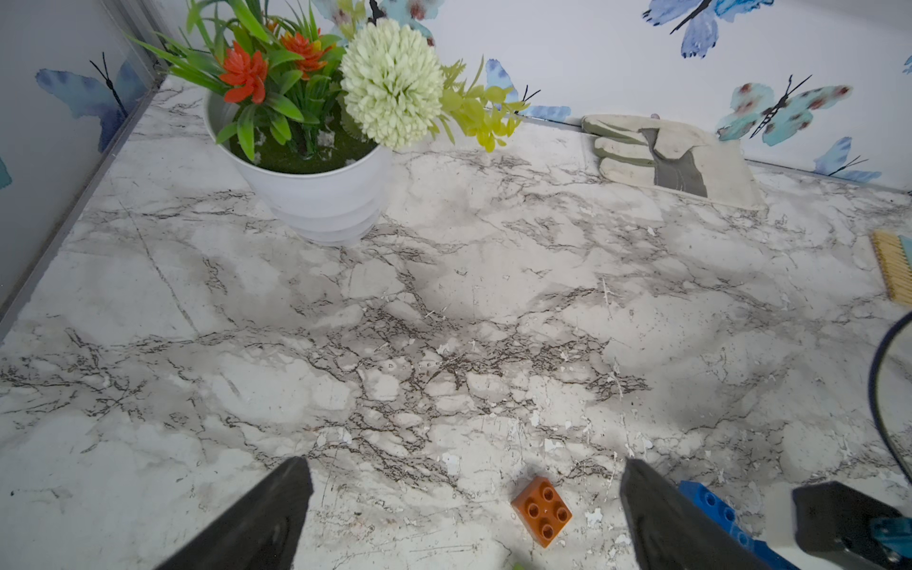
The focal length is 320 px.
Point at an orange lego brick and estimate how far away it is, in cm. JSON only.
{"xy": [546, 515], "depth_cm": 24.0}
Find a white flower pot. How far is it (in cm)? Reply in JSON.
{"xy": [330, 204], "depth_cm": 24.1}
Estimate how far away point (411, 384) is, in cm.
28.0
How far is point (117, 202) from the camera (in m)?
0.302
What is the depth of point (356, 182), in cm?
23.2
